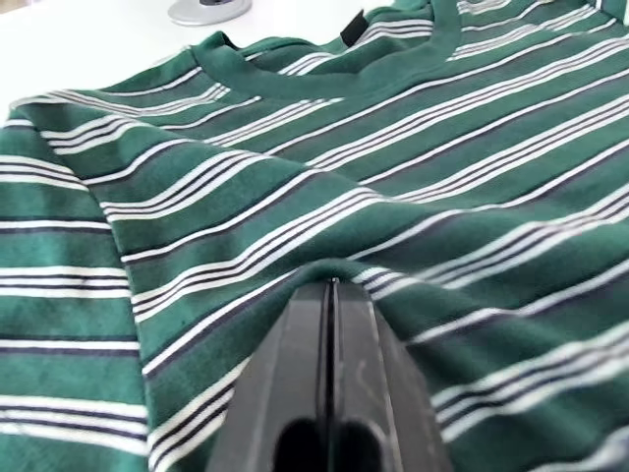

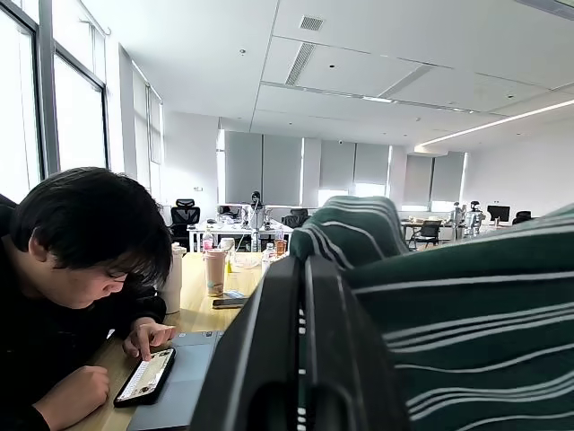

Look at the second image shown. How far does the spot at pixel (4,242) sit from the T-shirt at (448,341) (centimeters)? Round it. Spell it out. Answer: Sixty-four centimetres
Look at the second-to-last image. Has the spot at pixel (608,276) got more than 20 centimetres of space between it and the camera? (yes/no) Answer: No
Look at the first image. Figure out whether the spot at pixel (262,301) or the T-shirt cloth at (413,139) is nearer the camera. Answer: The spot at pixel (262,301)
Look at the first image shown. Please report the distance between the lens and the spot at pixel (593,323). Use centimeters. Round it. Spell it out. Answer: Eight centimetres
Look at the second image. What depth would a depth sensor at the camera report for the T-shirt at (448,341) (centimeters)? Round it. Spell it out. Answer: Ten centimetres
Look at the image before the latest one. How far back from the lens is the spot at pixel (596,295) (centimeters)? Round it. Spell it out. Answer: Eight centimetres
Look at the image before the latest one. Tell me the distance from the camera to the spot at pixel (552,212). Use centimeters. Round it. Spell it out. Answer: Ten centimetres
